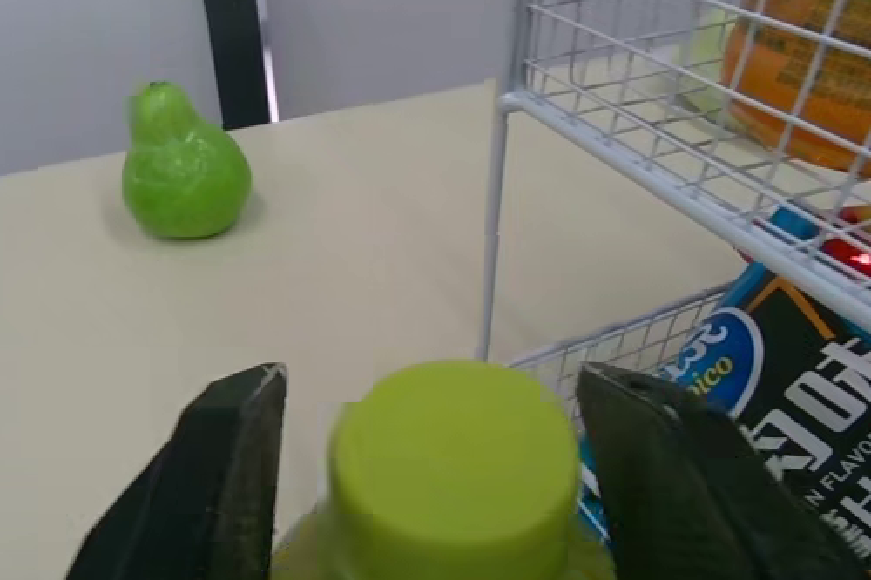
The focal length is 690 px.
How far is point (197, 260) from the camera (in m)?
0.392
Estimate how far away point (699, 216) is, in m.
0.131
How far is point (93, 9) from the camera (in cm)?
57.7
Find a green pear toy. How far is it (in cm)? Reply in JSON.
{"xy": [185, 178], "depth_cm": 38.3}
